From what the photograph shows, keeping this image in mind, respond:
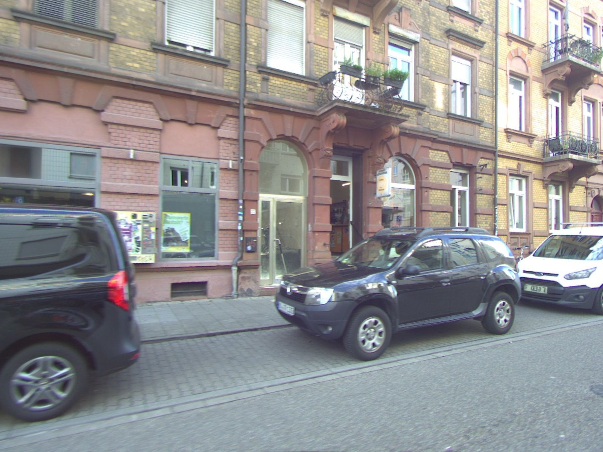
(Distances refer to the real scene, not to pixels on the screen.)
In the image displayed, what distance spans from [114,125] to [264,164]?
625 cm

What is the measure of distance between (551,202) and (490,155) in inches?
191

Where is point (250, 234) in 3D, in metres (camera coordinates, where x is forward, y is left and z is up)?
(8.92, 1.21, -0.19)

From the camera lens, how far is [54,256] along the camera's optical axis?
332cm

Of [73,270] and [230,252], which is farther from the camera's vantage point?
[230,252]

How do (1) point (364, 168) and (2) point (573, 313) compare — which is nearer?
(2) point (573, 313)

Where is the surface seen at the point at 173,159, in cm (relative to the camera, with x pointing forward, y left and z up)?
(891, 305, 152)

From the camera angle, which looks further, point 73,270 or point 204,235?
point 204,235

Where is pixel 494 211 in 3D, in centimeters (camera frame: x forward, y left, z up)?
(1327, -700, 52)

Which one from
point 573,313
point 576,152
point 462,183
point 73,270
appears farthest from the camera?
point 576,152

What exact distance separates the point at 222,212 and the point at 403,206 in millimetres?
6176

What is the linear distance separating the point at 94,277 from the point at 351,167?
8751mm

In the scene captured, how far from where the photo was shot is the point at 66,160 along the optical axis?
12.0 m

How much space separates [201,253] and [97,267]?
508cm

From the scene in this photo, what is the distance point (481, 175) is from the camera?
42.6 feet

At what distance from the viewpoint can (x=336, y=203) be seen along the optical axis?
1611 centimetres

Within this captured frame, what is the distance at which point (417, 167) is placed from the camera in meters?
11.5

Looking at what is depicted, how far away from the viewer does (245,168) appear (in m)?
8.92

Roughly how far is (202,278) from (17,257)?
5.53 meters

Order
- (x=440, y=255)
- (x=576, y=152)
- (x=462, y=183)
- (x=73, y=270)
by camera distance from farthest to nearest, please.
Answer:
(x=576, y=152)
(x=462, y=183)
(x=440, y=255)
(x=73, y=270)

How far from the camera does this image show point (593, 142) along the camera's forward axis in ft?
54.0

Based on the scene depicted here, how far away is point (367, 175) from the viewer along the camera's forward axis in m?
10.5

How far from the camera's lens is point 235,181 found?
8935mm
